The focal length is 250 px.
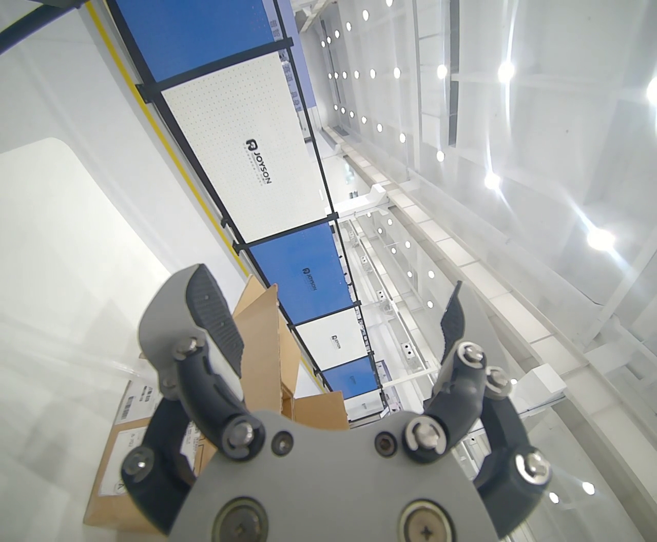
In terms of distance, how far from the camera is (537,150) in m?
6.83

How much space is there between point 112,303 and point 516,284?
35.290 ft

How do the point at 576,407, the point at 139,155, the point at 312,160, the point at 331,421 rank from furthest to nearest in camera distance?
the point at 576,407
the point at 312,160
the point at 139,155
the point at 331,421

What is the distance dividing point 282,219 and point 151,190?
48.58 inches

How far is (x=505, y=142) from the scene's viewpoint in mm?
7633

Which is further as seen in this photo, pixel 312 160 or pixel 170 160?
pixel 312 160

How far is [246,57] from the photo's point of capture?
1761 millimetres

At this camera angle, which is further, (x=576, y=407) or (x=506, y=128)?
(x=506, y=128)

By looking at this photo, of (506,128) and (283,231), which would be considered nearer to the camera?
(283,231)

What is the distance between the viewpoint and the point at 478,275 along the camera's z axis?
9.13 metres

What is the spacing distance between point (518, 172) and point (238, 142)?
29.122 feet

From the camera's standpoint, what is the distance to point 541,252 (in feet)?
25.22

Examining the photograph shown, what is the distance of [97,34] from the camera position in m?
1.36

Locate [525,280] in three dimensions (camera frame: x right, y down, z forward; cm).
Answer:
(660.5, 32.9, 831.1)

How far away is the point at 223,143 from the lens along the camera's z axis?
82.02 inches

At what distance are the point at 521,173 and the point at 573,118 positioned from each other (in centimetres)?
202.1

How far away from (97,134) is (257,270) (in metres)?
1.90

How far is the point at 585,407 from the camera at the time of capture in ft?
18.56

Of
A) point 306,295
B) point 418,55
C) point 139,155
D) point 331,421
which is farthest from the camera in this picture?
point 418,55

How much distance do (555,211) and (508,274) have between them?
2701 mm

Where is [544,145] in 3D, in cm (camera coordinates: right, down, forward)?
(597.2, -359.4, 660.2)

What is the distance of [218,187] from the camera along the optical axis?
7.539 feet

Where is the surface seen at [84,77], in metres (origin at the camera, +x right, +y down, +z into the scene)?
(-1.395, -1.074, 1.212)
